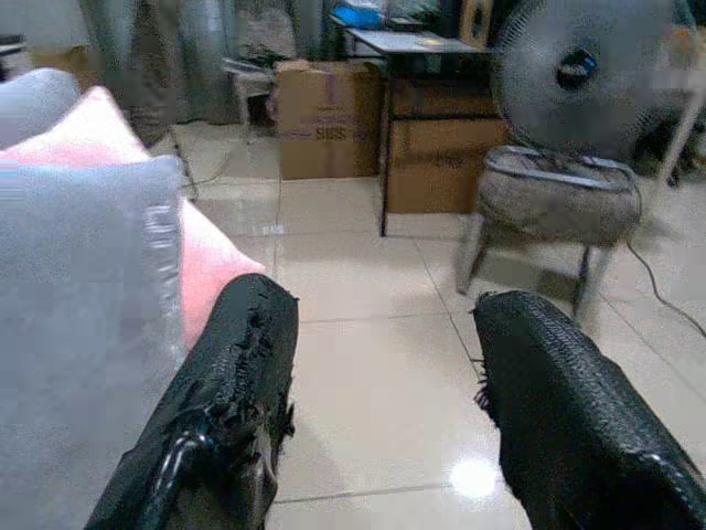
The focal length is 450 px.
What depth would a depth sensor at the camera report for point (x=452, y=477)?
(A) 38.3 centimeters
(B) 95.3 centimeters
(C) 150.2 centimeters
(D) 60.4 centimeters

B

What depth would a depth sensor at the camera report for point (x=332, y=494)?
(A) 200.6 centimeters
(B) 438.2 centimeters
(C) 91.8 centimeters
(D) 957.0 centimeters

C

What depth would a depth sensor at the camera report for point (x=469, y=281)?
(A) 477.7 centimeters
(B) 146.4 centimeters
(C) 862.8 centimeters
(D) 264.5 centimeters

B

